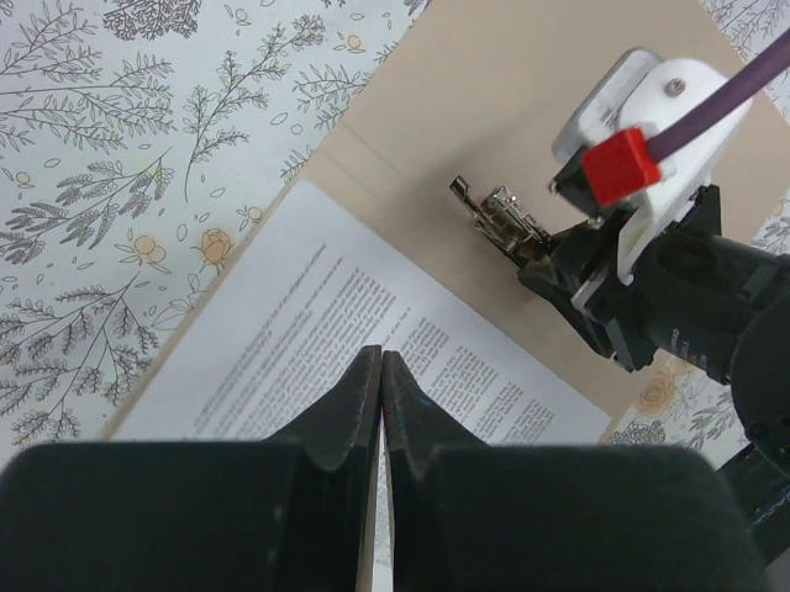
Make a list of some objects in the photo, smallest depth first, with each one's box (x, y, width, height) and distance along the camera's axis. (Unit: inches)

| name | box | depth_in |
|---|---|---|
| white printed paper | [115, 181, 495, 263] | 11.8 |
| beige cardboard folder | [302, 0, 488, 419] | 12.1 |

